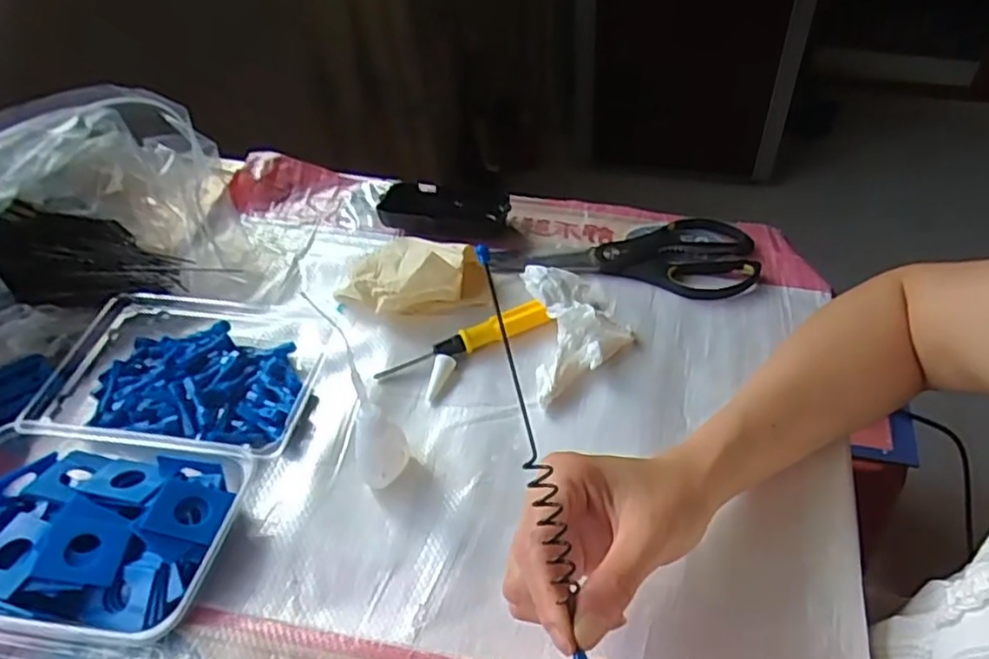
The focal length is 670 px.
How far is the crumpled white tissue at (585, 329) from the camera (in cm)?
48.7
